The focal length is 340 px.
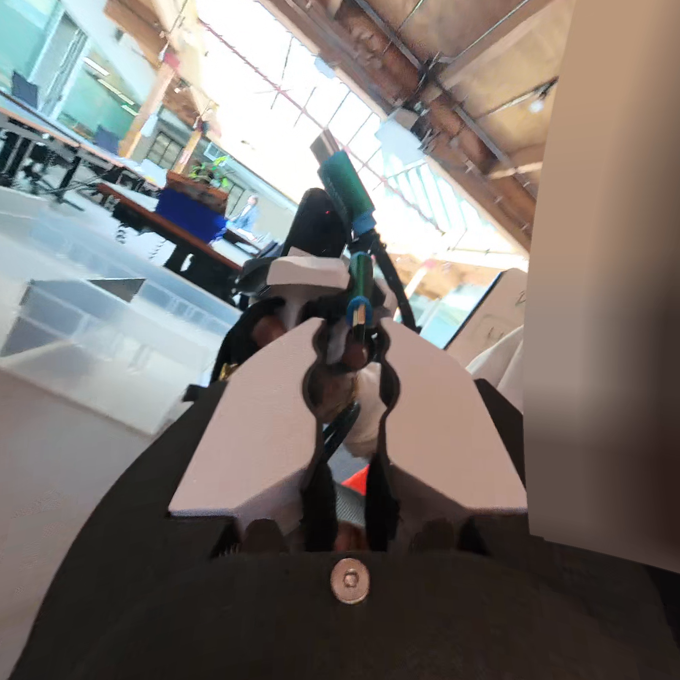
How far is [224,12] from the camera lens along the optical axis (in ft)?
14.47

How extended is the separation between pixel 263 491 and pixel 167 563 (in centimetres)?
1.8

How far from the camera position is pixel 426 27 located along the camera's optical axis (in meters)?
3.25

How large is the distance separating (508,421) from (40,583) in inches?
9.17

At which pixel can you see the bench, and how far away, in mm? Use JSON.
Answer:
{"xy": [36, 446], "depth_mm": 242}

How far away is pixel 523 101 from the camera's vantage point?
321.5cm

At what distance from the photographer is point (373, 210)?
0.485 ft

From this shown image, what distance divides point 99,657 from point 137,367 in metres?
0.29

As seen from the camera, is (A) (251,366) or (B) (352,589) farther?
(A) (251,366)

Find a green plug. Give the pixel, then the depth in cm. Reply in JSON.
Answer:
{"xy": [361, 283], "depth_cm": 14.1}

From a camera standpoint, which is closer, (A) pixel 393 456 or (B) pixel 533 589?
(B) pixel 533 589

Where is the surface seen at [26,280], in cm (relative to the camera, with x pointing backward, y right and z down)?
(-27.1, -23.7, -4.5)

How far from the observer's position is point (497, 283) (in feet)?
2.31

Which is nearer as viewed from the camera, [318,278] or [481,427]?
[481,427]

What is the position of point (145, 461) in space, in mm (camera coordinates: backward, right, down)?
(-73, -41, 26)

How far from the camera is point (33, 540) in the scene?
18.8 centimetres

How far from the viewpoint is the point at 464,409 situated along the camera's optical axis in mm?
82

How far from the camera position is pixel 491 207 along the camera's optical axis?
14.117ft

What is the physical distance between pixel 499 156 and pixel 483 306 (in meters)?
4.09
